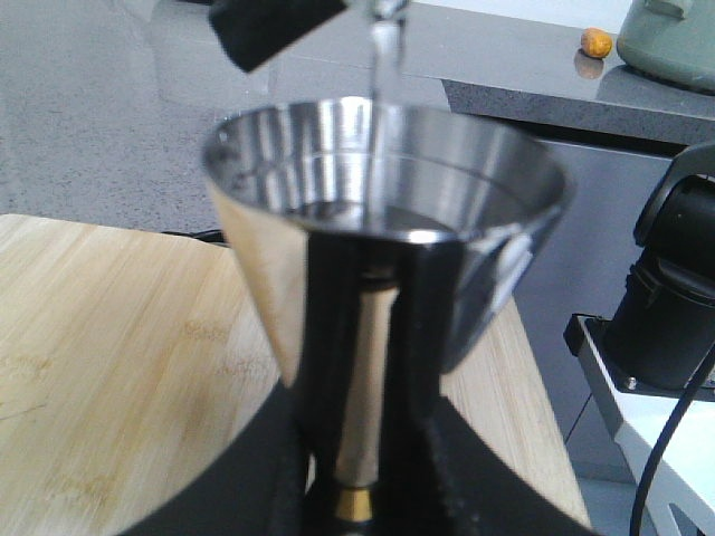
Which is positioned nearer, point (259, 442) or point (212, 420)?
point (259, 442)

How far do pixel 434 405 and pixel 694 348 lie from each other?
0.38 meters

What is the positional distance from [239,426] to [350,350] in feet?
0.48

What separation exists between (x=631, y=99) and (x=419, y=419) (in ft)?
2.65

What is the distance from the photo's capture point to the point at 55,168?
0.38 m

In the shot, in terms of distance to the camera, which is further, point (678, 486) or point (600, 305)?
point (600, 305)

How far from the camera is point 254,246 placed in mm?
74

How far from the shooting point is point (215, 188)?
7.9cm

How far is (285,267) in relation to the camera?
7.1 centimetres

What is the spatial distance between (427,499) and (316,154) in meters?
0.07

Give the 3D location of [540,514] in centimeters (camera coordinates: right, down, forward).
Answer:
(2.2, 3.2, 6.6)

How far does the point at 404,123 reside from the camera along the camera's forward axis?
0.12m

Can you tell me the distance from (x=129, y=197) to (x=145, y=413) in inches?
7.92

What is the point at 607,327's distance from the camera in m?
0.46

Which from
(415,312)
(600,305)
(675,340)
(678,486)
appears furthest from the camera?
(600,305)

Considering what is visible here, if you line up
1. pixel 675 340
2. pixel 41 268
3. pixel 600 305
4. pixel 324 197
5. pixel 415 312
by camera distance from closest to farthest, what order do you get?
pixel 415 312 → pixel 324 197 → pixel 41 268 → pixel 675 340 → pixel 600 305

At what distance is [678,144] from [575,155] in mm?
136

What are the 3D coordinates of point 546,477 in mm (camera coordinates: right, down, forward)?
(69, 84, 202)

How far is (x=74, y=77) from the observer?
21.12 inches

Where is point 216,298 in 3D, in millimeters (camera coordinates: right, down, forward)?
(-68, 25, 264)

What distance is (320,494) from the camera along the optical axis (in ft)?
0.33

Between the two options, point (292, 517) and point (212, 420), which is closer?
point (292, 517)

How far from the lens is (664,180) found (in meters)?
0.39
